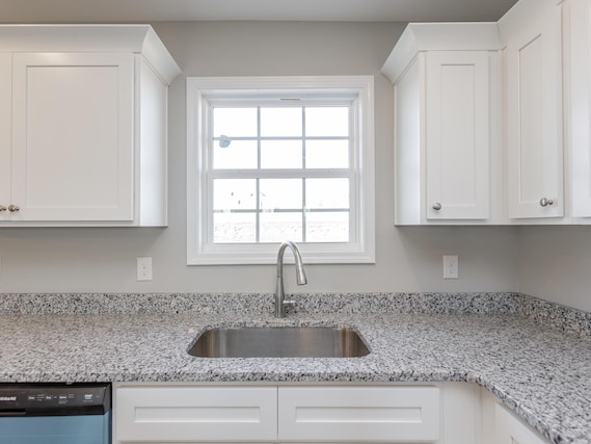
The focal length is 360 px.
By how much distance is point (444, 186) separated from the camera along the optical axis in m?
1.50

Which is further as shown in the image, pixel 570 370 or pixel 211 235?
pixel 211 235

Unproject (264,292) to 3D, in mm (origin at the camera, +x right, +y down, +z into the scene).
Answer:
(-162, 363, 1834)

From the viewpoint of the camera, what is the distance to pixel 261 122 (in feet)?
6.49

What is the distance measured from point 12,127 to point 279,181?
1212 mm

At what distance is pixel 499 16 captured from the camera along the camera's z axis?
72.4 inches

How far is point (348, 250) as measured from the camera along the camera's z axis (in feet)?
6.29

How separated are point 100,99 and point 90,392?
1.10 meters

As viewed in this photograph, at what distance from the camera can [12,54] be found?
1436mm

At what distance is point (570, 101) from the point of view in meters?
1.17

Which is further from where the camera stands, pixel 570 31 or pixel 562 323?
pixel 562 323

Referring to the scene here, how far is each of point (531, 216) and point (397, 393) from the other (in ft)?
2.68

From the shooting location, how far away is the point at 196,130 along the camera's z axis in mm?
1839

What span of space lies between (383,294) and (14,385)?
152 centimetres

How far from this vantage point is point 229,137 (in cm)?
196

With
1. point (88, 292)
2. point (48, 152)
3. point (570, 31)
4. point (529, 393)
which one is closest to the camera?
point (529, 393)

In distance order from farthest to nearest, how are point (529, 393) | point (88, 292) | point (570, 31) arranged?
point (88, 292)
point (570, 31)
point (529, 393)

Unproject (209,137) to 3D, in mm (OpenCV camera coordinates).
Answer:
(-473, -460, 1939)

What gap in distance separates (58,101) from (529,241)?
2225mm

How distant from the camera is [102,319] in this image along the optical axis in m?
1.66

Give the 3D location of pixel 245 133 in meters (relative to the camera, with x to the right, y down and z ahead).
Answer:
(-0.28, -0.49, 1.98)

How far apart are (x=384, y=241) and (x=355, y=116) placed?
2.26 feet

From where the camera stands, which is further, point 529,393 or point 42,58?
point 42,58
